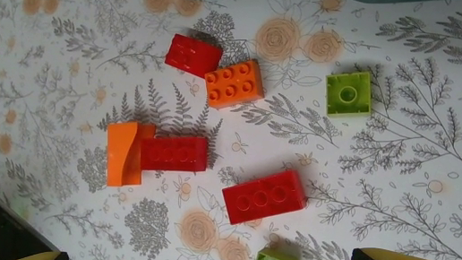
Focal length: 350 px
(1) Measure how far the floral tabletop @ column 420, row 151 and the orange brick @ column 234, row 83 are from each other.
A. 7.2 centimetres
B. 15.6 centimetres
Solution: B. 15.6 centimetres
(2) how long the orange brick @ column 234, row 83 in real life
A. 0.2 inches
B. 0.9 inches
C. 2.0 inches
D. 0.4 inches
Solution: C. 2.0 inches
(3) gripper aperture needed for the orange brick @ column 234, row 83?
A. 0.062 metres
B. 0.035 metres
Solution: B. 0.035 metres
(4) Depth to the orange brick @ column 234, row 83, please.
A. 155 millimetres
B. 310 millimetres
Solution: B. 310 millimetres
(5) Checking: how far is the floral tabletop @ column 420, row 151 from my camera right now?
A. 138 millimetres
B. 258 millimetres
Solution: B. 258 millimetres
